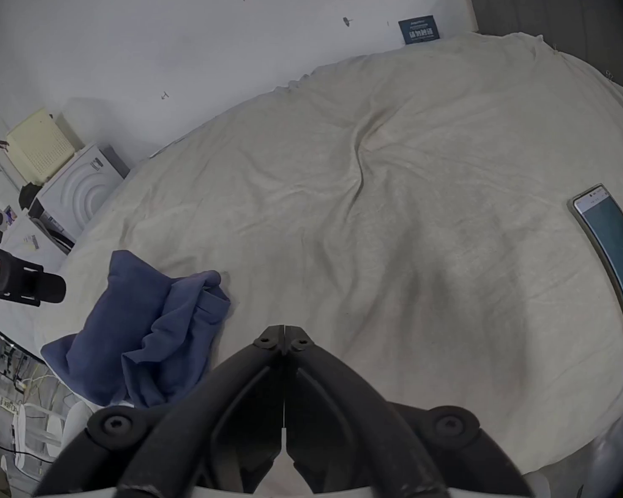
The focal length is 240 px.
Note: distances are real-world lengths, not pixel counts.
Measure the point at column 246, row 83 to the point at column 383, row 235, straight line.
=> It's about 108.0 centimeters.
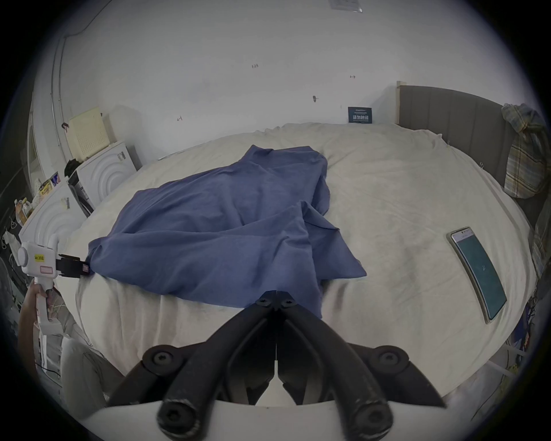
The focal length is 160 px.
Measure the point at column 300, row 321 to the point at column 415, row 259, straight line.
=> It's about 19.0 centimeters.
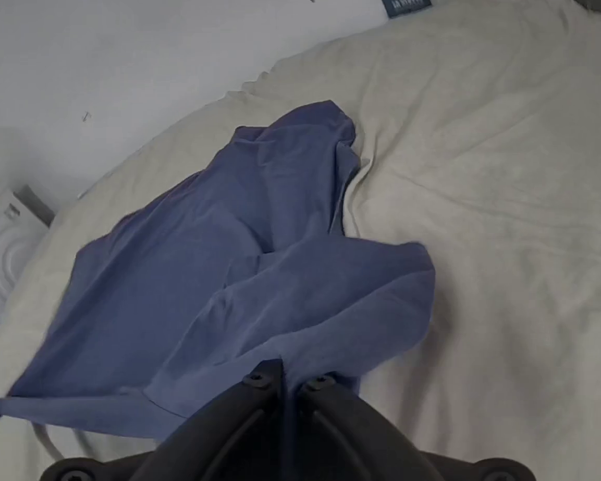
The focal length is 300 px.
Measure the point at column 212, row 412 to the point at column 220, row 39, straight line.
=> It's about 107.2 centimeters.
